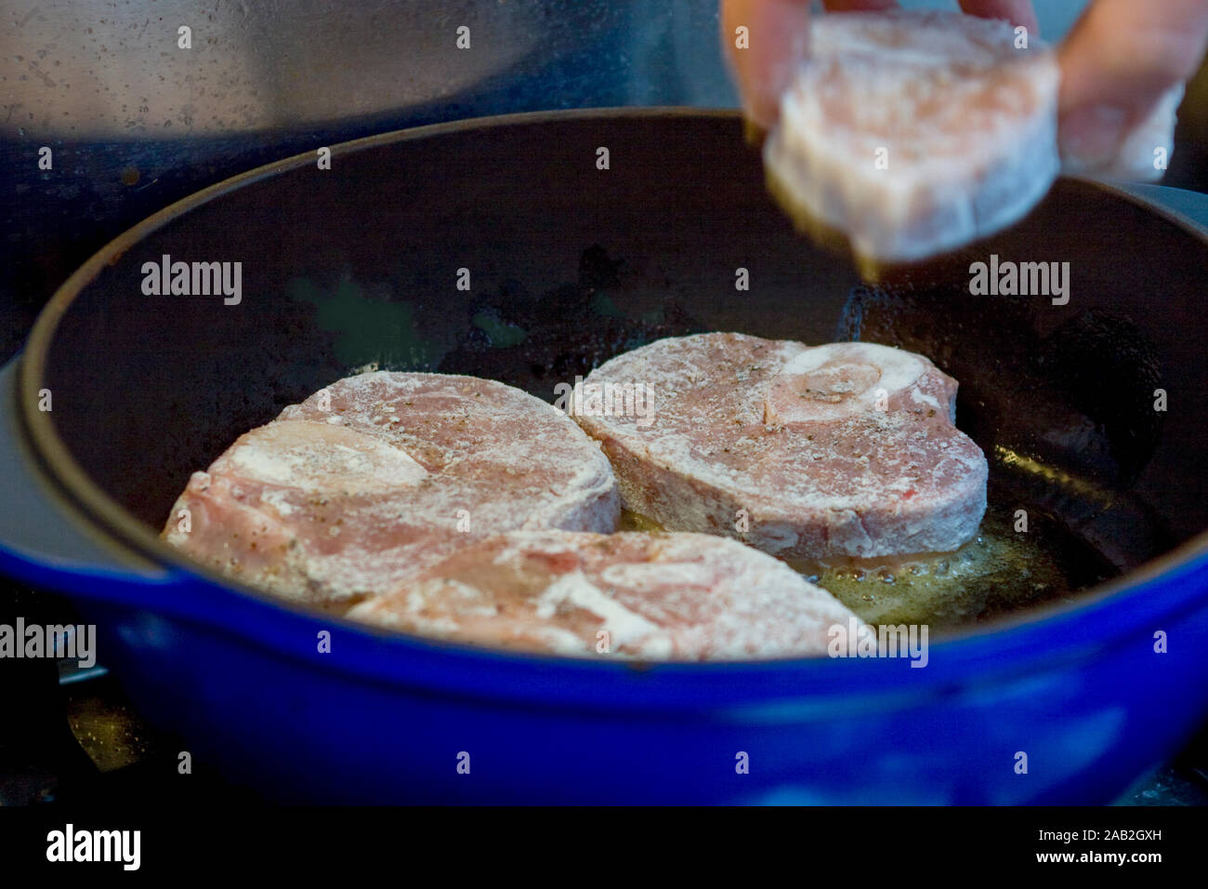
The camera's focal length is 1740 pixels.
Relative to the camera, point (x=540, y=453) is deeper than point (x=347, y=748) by 10 centimetres.
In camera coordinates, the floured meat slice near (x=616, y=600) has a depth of 34 centimetres.
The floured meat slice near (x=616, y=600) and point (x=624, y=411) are 11 centimetres apart.
